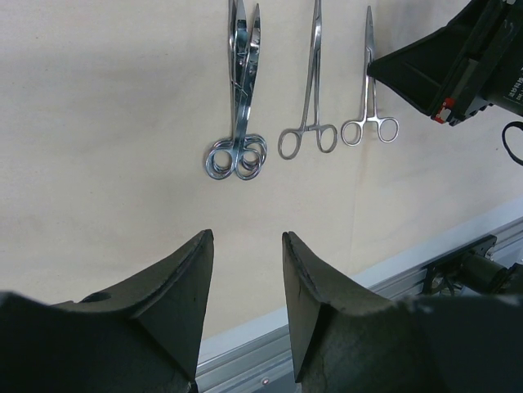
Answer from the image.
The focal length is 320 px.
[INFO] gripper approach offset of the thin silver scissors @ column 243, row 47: 0.162 m
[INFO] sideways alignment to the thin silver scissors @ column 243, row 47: left by 0.010 m
